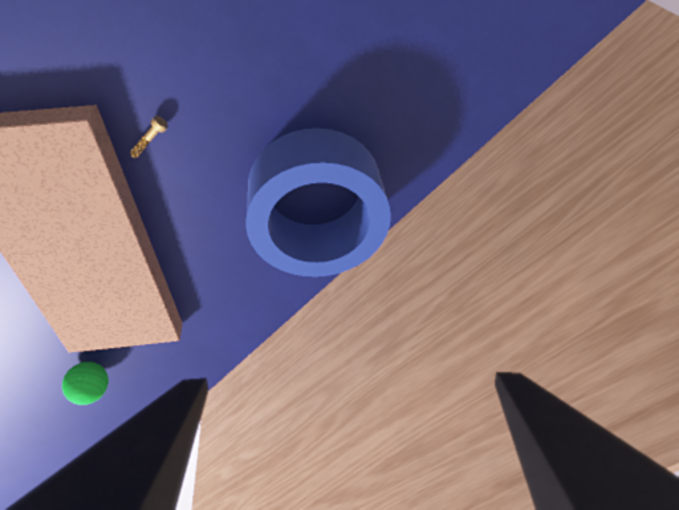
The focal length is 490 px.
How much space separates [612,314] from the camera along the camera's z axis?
565mm

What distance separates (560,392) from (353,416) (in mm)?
360

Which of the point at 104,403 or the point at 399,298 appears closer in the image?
the point at 104,403

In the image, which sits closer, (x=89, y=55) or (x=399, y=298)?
(x=89, y=55)

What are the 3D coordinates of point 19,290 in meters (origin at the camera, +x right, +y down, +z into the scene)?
(-0.287, 0.032, 0.441)

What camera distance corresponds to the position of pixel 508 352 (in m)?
0.647

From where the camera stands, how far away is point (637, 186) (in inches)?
24.04

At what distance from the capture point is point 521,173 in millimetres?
771

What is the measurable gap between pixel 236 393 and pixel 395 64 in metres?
0.990

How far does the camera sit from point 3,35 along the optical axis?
0.300 meters

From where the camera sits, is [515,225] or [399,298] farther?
[399,298]

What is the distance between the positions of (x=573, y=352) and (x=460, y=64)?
0.392 meters

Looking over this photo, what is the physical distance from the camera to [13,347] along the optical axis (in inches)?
19.32

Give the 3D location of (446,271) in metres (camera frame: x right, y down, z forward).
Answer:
(0.175, 0.027, 0.804)

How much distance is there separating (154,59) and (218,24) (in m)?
0.048

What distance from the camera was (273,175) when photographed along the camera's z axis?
334 millimetres

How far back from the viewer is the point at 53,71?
0.318 metres
